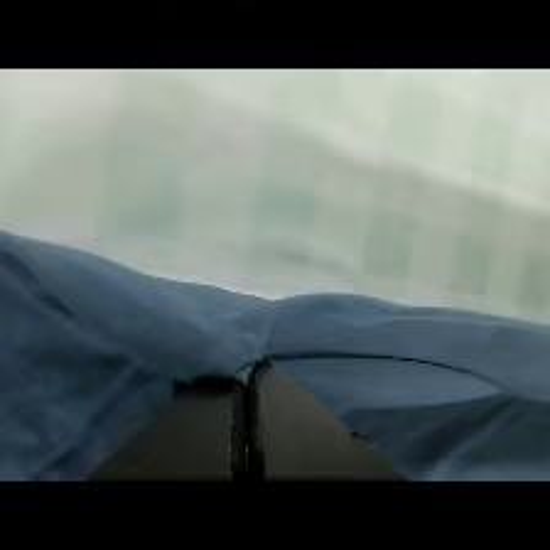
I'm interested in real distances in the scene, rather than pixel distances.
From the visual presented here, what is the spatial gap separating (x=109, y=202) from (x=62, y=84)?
0.051 metres

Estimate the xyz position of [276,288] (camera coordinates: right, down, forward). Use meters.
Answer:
(0.010, 0.002, 0.309)

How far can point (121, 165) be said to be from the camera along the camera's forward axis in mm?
257

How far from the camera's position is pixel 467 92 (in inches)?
14.46

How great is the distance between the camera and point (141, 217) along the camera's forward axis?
0.868 feet

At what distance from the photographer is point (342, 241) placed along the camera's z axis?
1.078ft

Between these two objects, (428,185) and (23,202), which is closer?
(23,202)

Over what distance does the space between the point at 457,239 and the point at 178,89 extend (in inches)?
8.19

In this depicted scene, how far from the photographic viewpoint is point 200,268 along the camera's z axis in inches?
11.20

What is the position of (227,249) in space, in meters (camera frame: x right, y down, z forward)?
(-0.014, -0.017, 0.291)

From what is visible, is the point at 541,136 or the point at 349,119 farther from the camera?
the point at 541,136

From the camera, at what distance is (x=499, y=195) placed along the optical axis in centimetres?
39.5

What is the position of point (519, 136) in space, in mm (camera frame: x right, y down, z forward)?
(178, -100, 398)

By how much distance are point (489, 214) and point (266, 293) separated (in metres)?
0.181

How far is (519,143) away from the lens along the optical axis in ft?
1.310

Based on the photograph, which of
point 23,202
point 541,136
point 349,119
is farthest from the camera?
point 541,136

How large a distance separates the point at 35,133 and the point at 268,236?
12.1 cm

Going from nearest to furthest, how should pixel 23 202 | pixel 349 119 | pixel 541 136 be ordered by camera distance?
pixel 23 202 < pixel 349 119 < pixel 541 136

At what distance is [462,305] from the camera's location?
0.387 metres

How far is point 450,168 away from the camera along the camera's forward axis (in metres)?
0.368

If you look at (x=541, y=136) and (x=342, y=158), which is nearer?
(x=342, y=158)

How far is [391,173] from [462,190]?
63 mm

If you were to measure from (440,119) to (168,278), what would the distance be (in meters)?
0.200
